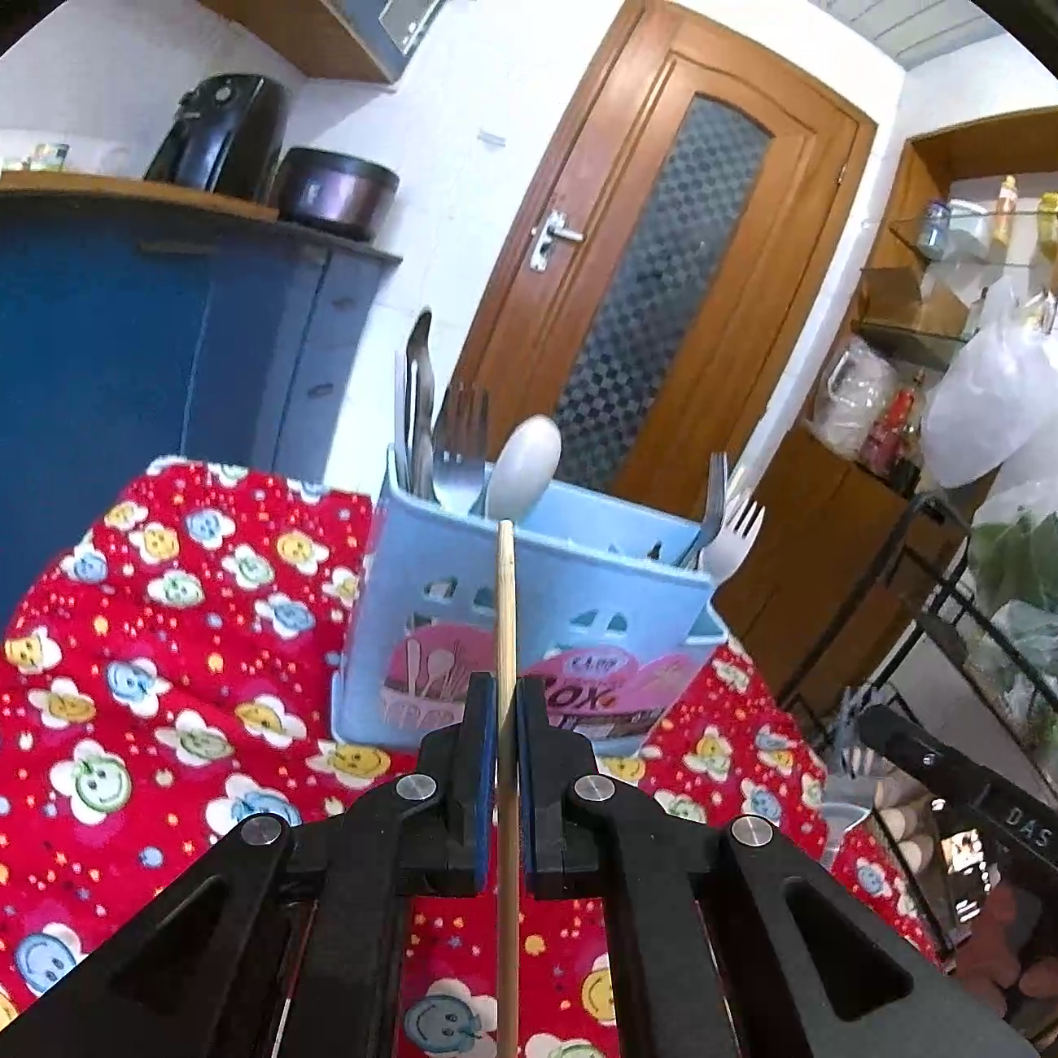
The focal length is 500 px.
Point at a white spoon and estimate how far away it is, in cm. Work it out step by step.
Location: (530, 473)
Edge pixels: (498, 458), (548, 484)
Apparent size = sqrt((548 - 498)**2 + (484 - 458)**2) = 56 px
Real size ~ 2.7 cm
Distance = focal length * real size / apparent size = 500 * 2.7 / 56 = 24.1 cm
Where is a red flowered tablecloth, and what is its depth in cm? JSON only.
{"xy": [139, 652], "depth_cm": 21.5}
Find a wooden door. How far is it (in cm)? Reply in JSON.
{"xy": [676, 245], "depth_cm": 112.4}
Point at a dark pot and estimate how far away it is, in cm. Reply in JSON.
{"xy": [334, 192], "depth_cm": 85.9}
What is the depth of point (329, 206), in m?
0.88
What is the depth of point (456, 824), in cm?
7.0
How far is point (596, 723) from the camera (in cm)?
25.4
